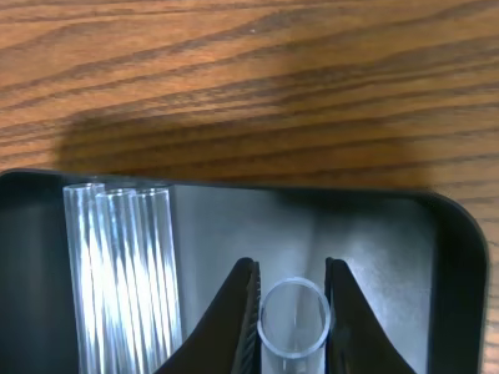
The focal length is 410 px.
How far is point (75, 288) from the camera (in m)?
0.19
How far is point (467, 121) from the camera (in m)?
0.16
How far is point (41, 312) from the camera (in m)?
0.18
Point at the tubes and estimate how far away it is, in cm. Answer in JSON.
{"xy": [126, 266], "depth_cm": 18.5}
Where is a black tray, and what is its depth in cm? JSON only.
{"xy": [459, 291], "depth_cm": 14.7}
